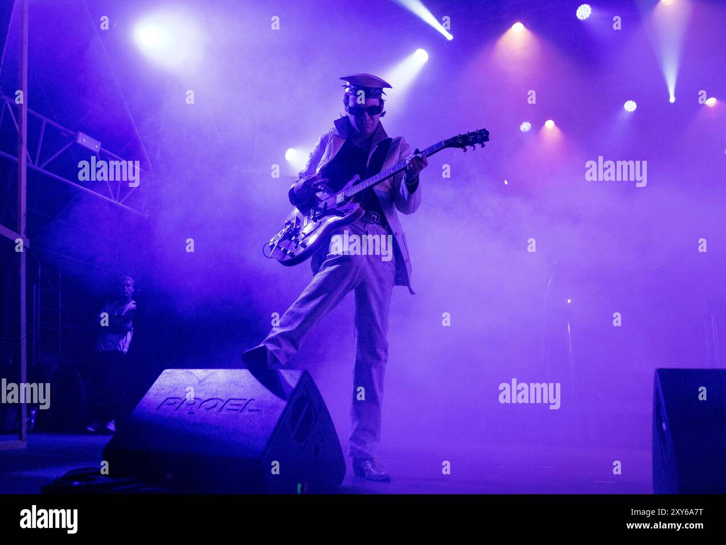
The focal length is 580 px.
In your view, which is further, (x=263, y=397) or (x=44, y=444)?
(x=44, y=444)

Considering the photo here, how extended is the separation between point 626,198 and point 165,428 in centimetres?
739

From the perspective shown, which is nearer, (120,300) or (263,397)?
(263,397)

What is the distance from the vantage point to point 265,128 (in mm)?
6400

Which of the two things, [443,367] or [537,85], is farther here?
[537,85]

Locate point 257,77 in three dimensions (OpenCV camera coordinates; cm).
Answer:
(-113, -208, 625)

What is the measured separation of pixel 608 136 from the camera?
28.7 feet

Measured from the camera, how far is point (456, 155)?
7608mm

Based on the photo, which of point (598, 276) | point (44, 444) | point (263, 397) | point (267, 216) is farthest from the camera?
point (598, 276)

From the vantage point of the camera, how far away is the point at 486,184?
7.48m

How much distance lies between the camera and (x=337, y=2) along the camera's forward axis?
6527 mm

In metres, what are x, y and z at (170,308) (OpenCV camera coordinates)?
(-2.07, 0.39, 6.28)

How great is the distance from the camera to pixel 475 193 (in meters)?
7.15

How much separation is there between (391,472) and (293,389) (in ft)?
3.51

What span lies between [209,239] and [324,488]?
395cm

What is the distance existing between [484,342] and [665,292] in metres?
3.42

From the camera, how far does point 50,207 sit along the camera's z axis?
7256mm

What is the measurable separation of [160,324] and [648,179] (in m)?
6.95

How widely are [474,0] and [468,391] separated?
4.77 metres

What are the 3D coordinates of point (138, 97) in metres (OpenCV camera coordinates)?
(-2.52, -1.96, 6.54)

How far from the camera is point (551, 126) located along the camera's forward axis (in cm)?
846

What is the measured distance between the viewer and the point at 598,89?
8587 millimetres

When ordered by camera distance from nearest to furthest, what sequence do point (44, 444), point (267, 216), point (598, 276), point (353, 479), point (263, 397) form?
1. point (263, 397)
2. point (353, 479)
3. point (44, 444)
4. point (267, 216)
5. point (598, 276)
